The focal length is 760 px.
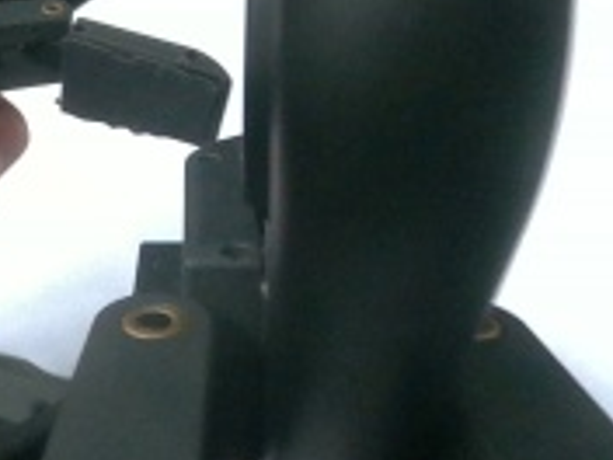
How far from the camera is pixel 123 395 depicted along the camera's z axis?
0.063 meters

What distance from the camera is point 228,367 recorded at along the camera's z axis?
0.257 ft

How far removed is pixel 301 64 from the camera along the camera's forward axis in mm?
42

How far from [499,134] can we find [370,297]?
1.4 cm

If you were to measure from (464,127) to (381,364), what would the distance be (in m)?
0.020

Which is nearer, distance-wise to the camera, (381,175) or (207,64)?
(381,175)

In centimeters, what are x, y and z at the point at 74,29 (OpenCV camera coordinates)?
(-5.6, -4.8, 17.3)

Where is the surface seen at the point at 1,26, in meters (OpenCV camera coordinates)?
(-0.070, -0.047, 0.163)

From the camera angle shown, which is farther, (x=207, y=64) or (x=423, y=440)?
(x=207, y=64)

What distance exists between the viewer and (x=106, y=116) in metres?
0.184

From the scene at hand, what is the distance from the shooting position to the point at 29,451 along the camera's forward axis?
63 millimetres

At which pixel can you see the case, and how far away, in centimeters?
(412,148), 4.3 centimeters

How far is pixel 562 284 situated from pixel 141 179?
0.198 meters

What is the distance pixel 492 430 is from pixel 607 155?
0.268 meters

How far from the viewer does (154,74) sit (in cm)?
17.5

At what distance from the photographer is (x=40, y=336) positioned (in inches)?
12.58

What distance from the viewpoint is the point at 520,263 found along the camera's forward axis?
0.288 m

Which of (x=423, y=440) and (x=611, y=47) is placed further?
(x=611, y=47)
